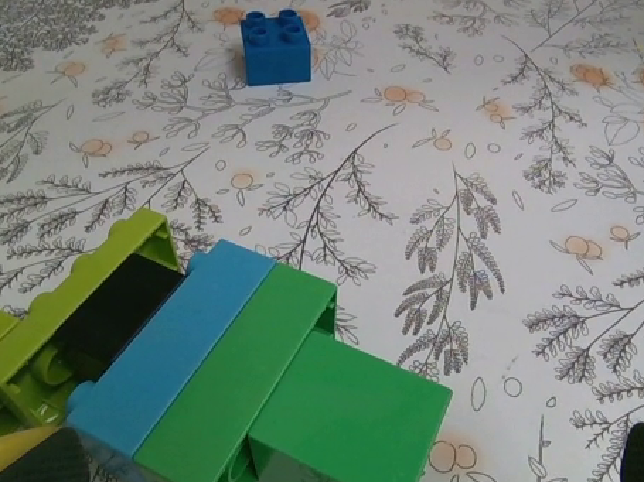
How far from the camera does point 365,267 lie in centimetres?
19.6

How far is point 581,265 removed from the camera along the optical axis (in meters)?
0.197

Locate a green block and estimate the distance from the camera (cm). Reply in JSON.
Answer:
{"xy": [238, 397], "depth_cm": 12.5}

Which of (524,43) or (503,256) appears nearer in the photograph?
(503,256)

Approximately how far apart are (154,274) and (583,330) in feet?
0.448

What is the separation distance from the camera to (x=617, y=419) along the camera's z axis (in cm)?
15.8

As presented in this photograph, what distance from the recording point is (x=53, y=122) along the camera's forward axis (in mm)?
251

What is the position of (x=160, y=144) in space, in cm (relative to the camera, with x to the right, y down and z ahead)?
(-7.0, -4.2, 24.1)

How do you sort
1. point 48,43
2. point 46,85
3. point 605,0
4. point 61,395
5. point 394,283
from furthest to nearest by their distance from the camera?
point 605,0
point 48,43
point 46,85
point 394,283
point 61,395

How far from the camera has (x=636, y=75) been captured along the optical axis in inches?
11.24

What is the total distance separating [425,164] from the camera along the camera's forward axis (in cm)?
23.4

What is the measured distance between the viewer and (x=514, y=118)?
0.258m

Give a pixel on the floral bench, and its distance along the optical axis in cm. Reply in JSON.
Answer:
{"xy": [564, 192], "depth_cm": 22.3}

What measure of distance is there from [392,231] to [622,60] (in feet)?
0.620

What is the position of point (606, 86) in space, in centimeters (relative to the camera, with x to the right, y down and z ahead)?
(14.6, -7.9, 27.8)

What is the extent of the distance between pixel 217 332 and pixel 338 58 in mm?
199

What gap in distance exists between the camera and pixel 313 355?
0.134 meters

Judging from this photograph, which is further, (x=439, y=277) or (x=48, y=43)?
(x=48, y=43)

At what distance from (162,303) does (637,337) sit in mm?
150
